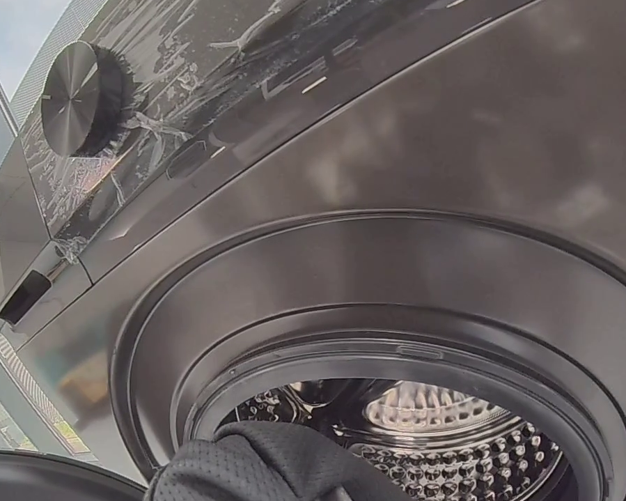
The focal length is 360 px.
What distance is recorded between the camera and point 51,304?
0.234 metres

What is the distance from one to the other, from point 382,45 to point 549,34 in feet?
0.197

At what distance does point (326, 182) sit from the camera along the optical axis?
148mm

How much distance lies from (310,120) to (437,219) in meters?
0.064

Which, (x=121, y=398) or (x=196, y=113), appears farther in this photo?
(x=121, y=398)

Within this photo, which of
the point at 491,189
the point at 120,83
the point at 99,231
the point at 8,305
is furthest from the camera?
the point at 8,305

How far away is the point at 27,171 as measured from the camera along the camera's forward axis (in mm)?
197

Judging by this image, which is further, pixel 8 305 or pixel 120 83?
pixel 8 305

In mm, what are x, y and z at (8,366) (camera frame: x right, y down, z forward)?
(-1808, 667, 1648)

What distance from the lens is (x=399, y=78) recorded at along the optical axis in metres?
0.126

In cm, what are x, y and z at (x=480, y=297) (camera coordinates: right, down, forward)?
(7.5, 2.0, 15.4)

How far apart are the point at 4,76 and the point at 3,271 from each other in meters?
1.369

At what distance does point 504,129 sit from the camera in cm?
12.2

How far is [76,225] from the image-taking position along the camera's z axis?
0.615 ft

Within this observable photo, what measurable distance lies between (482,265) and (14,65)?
5.163ft

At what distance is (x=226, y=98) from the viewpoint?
140 millimetres

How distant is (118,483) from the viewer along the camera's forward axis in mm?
258
